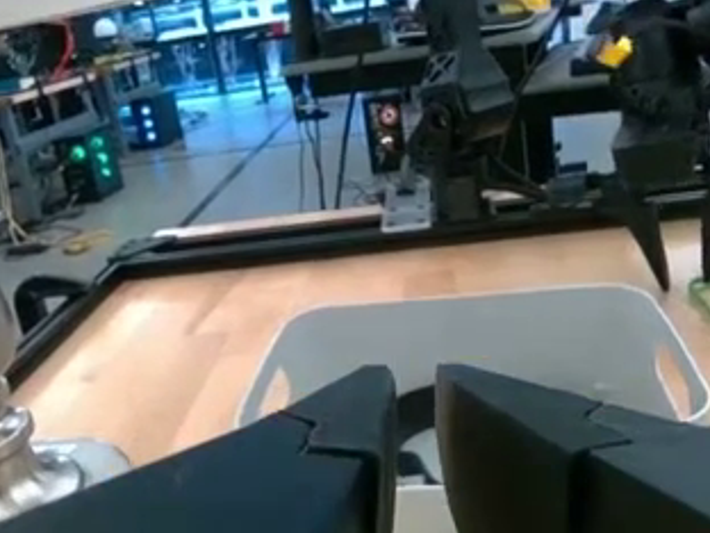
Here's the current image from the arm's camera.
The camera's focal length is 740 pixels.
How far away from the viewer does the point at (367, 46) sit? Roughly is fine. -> Estimated at 128 cm.
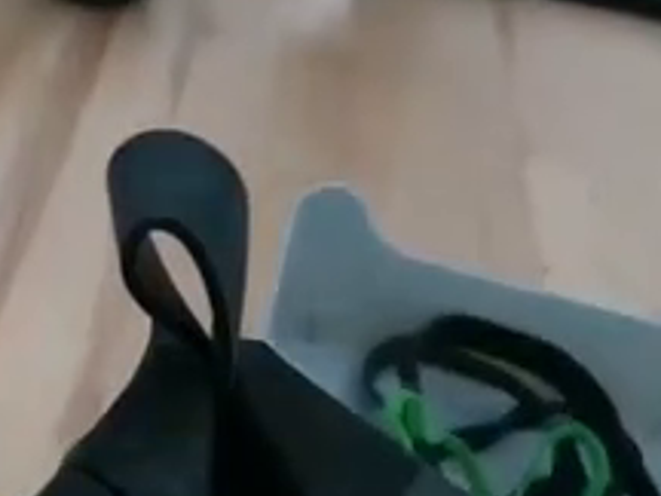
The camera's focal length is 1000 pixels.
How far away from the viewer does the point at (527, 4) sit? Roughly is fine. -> Estimated at 71 cm.
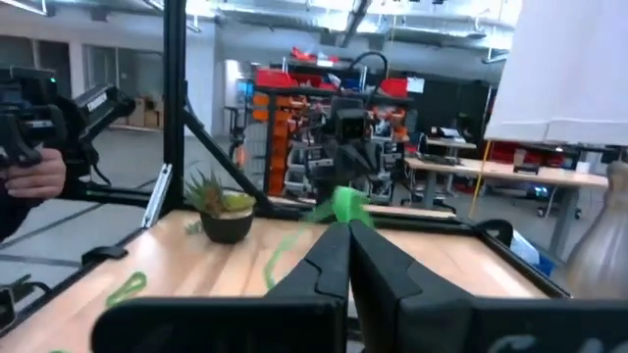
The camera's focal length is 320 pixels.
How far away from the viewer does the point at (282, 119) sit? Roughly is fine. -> Estimated at 253 cm.
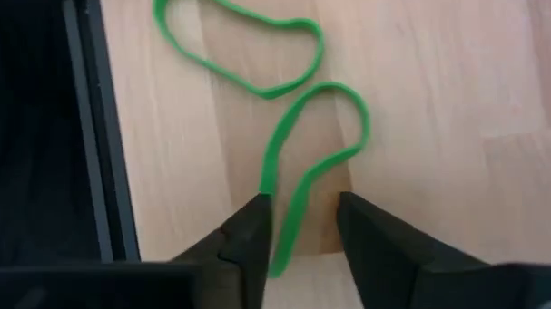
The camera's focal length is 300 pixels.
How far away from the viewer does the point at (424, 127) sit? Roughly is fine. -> Estimated at 7 cm.
